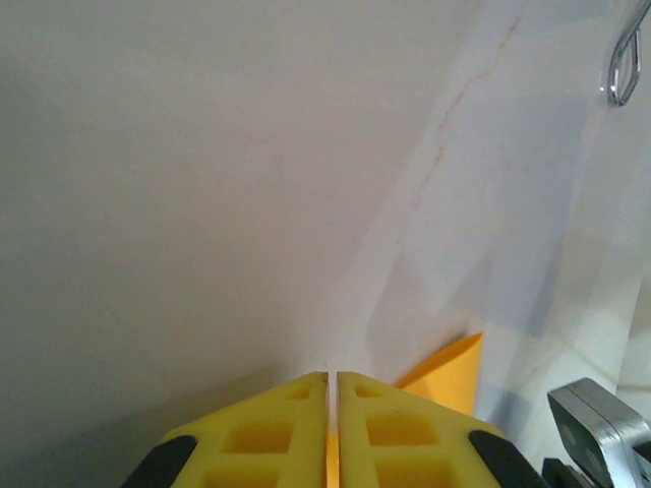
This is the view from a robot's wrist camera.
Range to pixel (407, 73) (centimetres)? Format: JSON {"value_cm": 10.6}
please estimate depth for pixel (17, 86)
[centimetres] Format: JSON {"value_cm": 5.2}
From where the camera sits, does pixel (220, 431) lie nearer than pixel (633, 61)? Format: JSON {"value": true}
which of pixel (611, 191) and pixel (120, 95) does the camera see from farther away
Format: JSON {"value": "pixel (611, 191)"}
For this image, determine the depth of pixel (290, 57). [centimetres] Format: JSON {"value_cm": 8.0}
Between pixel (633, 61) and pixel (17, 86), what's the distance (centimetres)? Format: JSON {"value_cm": 33.5}
